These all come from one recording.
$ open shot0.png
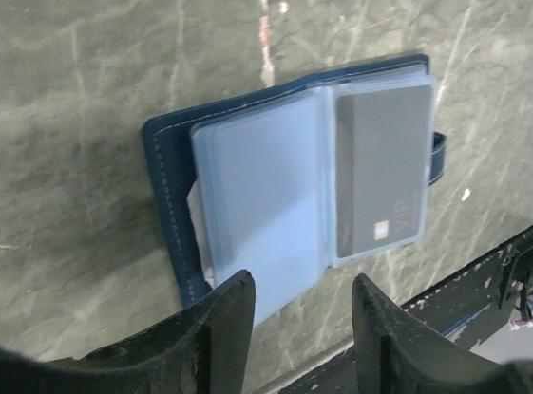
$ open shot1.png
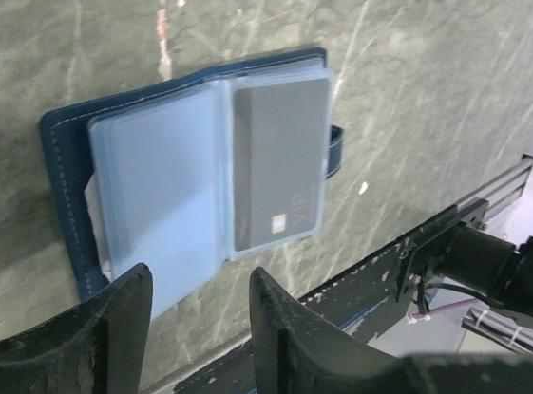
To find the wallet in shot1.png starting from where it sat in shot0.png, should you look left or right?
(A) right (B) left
B
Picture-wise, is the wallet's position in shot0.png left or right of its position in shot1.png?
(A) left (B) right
B
